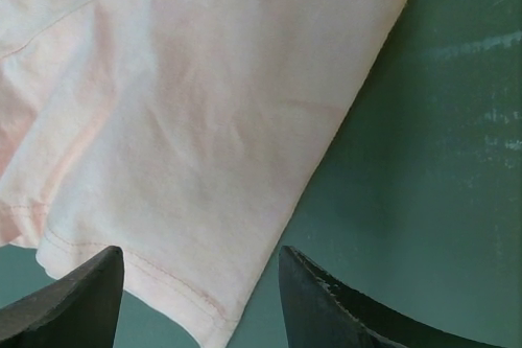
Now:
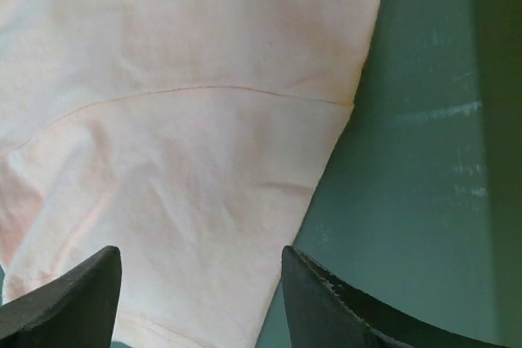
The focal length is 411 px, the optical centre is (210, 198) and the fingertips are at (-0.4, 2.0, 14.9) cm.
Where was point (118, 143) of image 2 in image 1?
[122, 46]
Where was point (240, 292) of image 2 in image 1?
[242, 230]
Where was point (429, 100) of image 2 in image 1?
[462, 30]
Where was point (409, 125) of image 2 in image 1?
[436, 61]
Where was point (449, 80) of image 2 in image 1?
[489, 3]
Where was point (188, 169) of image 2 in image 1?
[194, 77]
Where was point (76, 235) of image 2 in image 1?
[70, 159]
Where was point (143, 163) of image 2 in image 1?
[144, 73]
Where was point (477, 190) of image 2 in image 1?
[512, 143]
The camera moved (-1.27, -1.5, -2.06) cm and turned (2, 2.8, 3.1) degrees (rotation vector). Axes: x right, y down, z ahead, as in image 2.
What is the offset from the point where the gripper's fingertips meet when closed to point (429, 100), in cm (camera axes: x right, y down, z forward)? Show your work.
Same point in image 1: (462, 30)
Lens distortion: small
With the camera's turn undone = (462, 30) rotated by (-2, -2.8, -3.1) degrees = (423, 39)
Shift in y = 39 - 100 = -61 px
Pixels from centre = 39 - 198 = -159 px
Depth = (focal length · move down - pixels from centre · move ahead) / shift = (411 · (-1.5) - (-159) · (-2.06)) / (-61) = (-616.5 - 327.54) / (-61) = -944.04 / (-61) = 15.5 cm
Right of the camera = (x - centre x) · depth / focal length = (429 - 210) · 15.5 / 411 = 8.3 cm
Down from the camera = (y - centre y) · depth / focal length = (100 - 198) · 15.5 / 411 = -3.7 cm
Offset = (right, down, depth) - fingertips = (8.3, -3.7, 15.5) - (-0.4, 2.0, 14.9) = (8.7, -5.7, 0.6) cm
Would the fingertips close on that exact spot? no
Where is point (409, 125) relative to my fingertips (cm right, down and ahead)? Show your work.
Same point in image 1: (436, 61)
Lens distortion: small
With the camera's turn undone = (436, 61) rotated by (-2, -2.8, -3.1) degrees = (401, 69)
Shift in y = 69 - 125 = -56 px
Pixels from centre = 69 - 198 = -129 px
Depth = (focal length · move down - pixels from centre · move ahead) / shift = (411 · (-1.5) - (-129) · (-2.06)) / (-56) = (-616.5 - 265.74) / (-56) = -882.24 / (-56) = 15.8 cm
Right of the camera = (x - centre x) · depth / focal length = (409 - 210) · 15.8 / 411 = 7.7 cm
Down from the camera = (y - centre y) · depth / focal length = (125 - 198) · 15.8 / 411 = -2.8 cm
Offset = (right, down, depth) - fingertips = (7.7, -2.8, 15.8) - (-0.4, 2.0, 14.9) = (8.1, -4.8, 0.9) cm
Would the fingertips close on that exact spot? no
